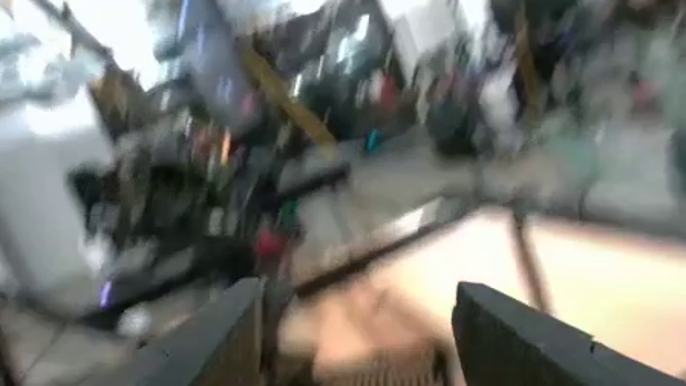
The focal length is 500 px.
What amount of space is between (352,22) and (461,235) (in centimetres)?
373.8

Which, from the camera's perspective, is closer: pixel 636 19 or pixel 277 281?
pixel 277 281

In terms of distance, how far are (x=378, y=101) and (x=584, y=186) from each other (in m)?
1.748

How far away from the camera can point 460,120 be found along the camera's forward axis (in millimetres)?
4327

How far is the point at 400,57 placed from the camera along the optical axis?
4213 millimetres

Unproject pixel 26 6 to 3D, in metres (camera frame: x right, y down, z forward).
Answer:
(-2.290, -1.349, 3.496)

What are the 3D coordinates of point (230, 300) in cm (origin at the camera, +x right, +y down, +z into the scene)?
(-2.1, 2.0, 9.0)

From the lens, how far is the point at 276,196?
3.822 ft

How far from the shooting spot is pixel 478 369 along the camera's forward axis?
0.093m

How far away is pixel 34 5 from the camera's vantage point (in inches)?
138.69

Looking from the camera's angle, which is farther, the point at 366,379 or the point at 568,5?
the point at 568,5

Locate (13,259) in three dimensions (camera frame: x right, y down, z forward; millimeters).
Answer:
(-2706, 544, 3888)

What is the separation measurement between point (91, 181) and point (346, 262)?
0.426 m

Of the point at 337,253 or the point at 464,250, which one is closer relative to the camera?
the point at 464,250

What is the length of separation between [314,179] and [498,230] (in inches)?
23.56

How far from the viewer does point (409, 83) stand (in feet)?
13.972

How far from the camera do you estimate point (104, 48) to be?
375.1cm

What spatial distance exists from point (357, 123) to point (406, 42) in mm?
774

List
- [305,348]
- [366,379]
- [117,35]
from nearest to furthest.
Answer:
[366,379] < [305,348] < [117,35]

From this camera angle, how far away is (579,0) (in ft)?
12.857

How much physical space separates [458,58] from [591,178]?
4.878ft

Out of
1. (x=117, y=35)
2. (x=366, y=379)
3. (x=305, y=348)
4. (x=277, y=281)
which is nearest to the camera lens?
(x=366, y=379)

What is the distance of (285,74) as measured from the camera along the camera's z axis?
4110mm
